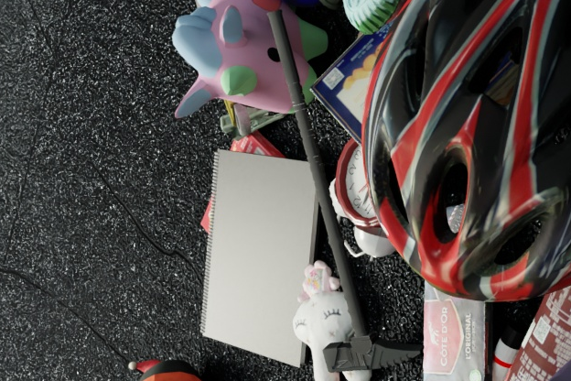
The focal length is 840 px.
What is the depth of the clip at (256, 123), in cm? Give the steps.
Edges: (225, 133), (288, 114)
Physical span ≈ 7.1 cm
Span in the image = √((288 - 225)² + (133 - 114)²) = 66 px
Depth = focal length × physical span / span in the image = 840 × 7.1 / 66 = 90.4 cm
